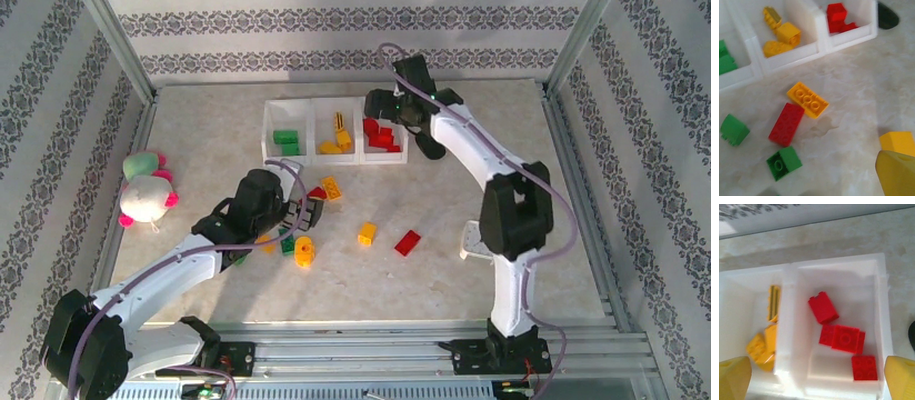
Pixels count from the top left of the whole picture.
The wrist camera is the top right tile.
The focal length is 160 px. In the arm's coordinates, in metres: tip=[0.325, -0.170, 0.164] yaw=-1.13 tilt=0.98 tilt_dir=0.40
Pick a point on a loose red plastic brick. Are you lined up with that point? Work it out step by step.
Loose red plastic brick: at (786, 123)
Where the gripper would land if lowered vertically: (789, 177)
Error right in the picture ≈ -0.007 m
Error up in the picture ≈ 0.072 m
Picture right, in the arm's axes = (cos(yaw), sin(yaw)) = (cos(-1.13), sin(-1.13)) = (0.427, -0.904)
Picture up, in the arm's axes = (-sin(yaw), cos(yaw)) = (0.904, 0.427)
Move = error right · picture right + error up · picture up = -0.007 · (0.427, -0.904) + 0.072 · (0.904, 0.427) = (0.062, 0.037) m
New position = tip + move = (0.325, -0.170) + (0.062, 0.037) = (0.387, -0.133) m
Distance to move = √(0.062² + 0.037²) = 0.072 m
Lined up (within 0.02 m)? 0.072 ≥ 0.02, so no
